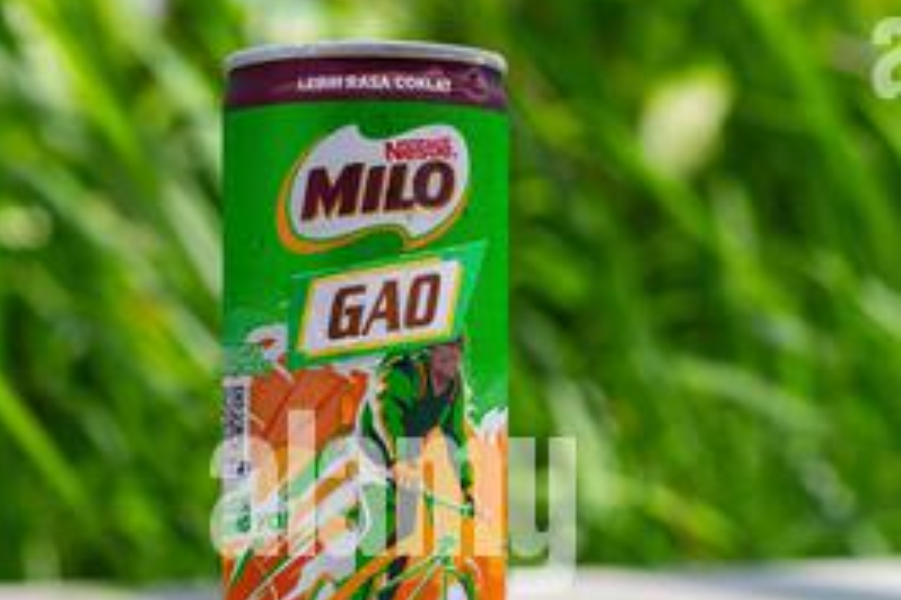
distance from camera to the can lid, in metres? Return JSON.
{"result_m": 0.592}
Need to know how long the can lid is before moving on. Measure in metres. Return JSON.
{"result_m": 0.049}
Guess how far the drink can located at column 367, row 418 is from the lens. Measure in metres. Return JSON.
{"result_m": 0.605}
